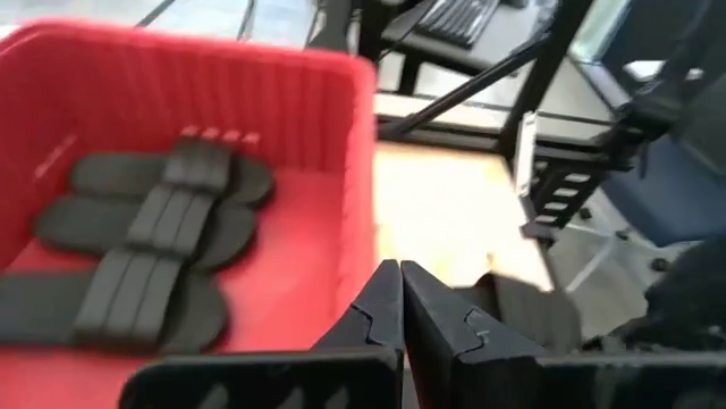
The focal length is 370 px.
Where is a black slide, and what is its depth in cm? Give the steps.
Pixel: (134, 307)
Opposite edges: (114, 250), (114, 350)
Span in the image = 350 - 250 = 100 px
Actual span ≈ 10.7 cm
Depth = focal length * actual span / span in the image = 370 * 10.7 / 100 = 39.6 cm
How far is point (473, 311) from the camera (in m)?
0.072
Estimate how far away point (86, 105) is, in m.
0.504
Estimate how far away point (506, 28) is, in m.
1.081
